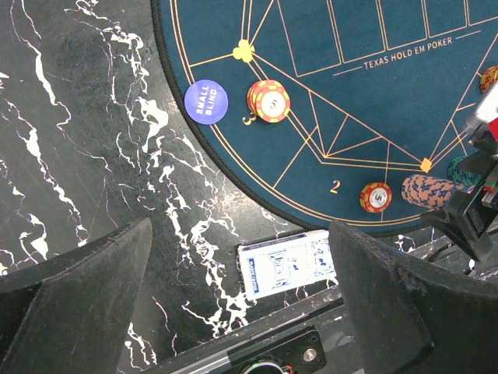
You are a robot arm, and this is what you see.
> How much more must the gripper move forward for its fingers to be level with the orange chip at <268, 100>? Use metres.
Counting only the direction the gripper points, the orange chip at <268, 100> is ahead of the jaw tips by 0.210 metres.
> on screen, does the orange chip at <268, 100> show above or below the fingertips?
In the picture, the orange chip at <268, 100> is above the fingertips.
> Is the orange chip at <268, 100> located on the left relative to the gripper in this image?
No
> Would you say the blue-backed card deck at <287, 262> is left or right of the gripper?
Aligning the TCP with the blue-backed card deck at <287, 262> requires a shift to the right.
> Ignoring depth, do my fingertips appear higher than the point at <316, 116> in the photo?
No.
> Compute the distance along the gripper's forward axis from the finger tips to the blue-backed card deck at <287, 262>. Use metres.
Depth-wise, along the approach, the blue-backed card deck at <287, 262> lies in front of the fingers by 0.093 metres.
